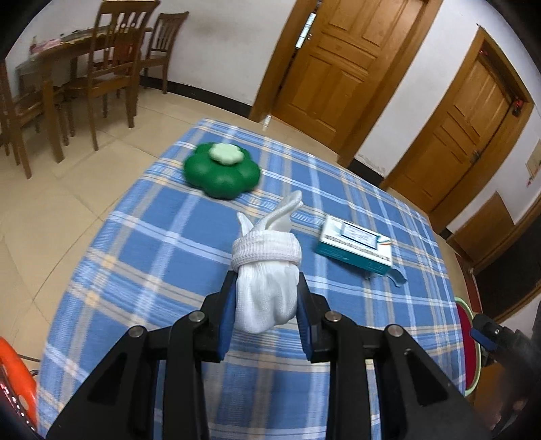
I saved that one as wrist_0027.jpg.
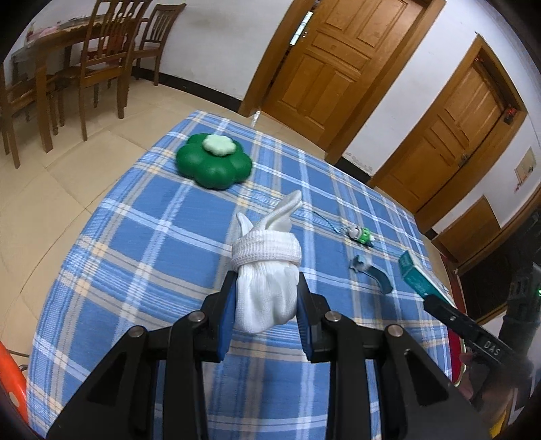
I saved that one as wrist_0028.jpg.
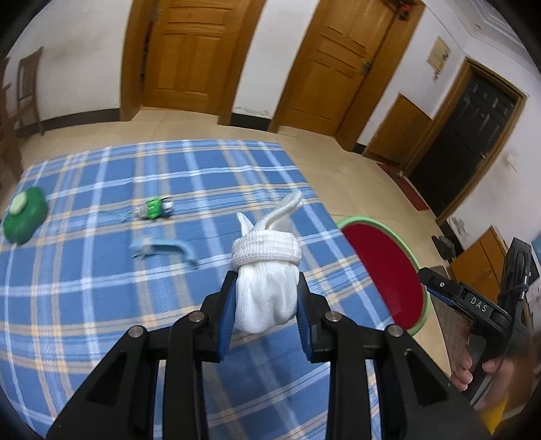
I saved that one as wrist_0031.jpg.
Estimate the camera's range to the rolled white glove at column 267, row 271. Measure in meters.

0.103

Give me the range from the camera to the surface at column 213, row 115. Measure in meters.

1.682

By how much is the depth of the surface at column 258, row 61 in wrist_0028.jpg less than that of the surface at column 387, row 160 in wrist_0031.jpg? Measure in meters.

0.951

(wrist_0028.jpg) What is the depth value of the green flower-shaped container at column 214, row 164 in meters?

0.216

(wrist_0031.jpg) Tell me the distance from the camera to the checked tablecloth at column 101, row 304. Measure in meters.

0.140

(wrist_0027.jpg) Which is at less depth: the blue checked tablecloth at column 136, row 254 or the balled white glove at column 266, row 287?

balled white glove

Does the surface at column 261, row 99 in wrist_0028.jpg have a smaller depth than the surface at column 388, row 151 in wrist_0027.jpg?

No.

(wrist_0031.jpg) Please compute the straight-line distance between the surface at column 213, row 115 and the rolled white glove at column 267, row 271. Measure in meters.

1.943

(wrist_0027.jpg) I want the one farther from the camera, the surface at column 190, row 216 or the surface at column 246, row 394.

surface at column 190, row 216

